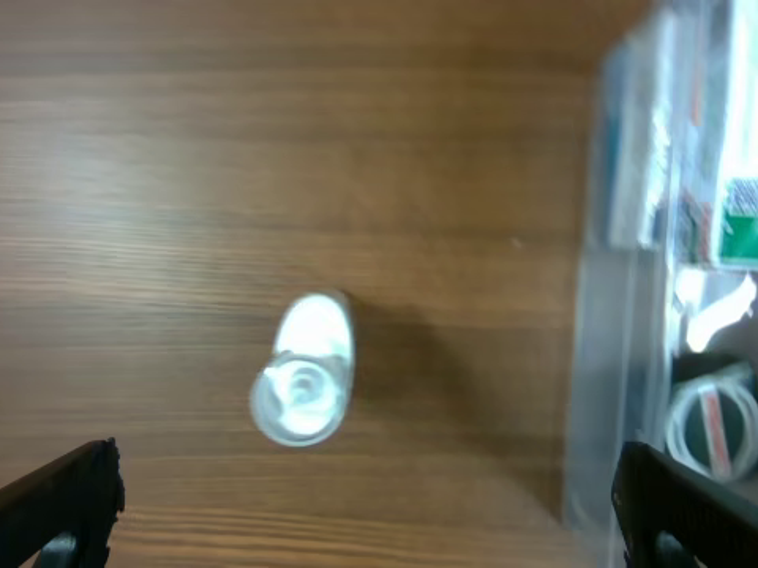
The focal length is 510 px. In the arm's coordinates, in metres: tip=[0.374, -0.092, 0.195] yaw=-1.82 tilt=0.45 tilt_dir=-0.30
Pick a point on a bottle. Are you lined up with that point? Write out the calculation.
Bottle: pixel (303, 374)
Going straight down, the gripper lands at: (359, 340)
Error right in the picture ≈ -0.019 m
Error up in the picture ≈ 0.003 m
Picture right, in the arm's axes = (cos(yaw), sin(yaw)) = (cos(-1.82), sin(-1.82)) = (-0.247, -0.969)
Picture up, in the arm's axes = (-sin(yaw), cos(yaw)) = (0.969, -0.247)
Move = error right × picture right + error up × picture up = -0.019 × (-0.247, -0.969) + 0.003 × (0.969, -0.247) = (0.008, 0.018) m
Goal = tip + move = (0.374, -0.092) + (0.008, 0.018) = (0.382, -0.074) m
Length of the move = √(0.008² + 0.018²) = 0.01970 m
Lined up (within 0.02 m)? 0.01970 < 0.02, so yes
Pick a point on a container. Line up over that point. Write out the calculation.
Container: pixel (605, 333)
Going straight down, the gripper lands at: (359, 340)
Error right in the picture ≈ 0.147 m
Error up in the picture ≈ 0.005 m
Picture right, in the arm's axes = (cos(yaw), sin(yaw)) = (cos(-1.82), sin(-1.82)) = (-0.247, -0.969)
Picture up, in the arm's axes = (-sin(yaw), cos(yaw)) = (0.969, -0.247)
Move = error right × picture right + error up × picture up = 0.147 × (-0.247, -0.969) + 0.005 × (0.969, -0.247) = (-0.031, -0.144) m
Goal = tip + move = (0.374, -0.092) + (-0.031, -0.144) = (0.343, -0.236) m
Length of the move = √((-0.031)² + (-0.144)²) = 0.147 m
Already lined up (within 0.02 m)? 0.147 ≥ 0.02, so no
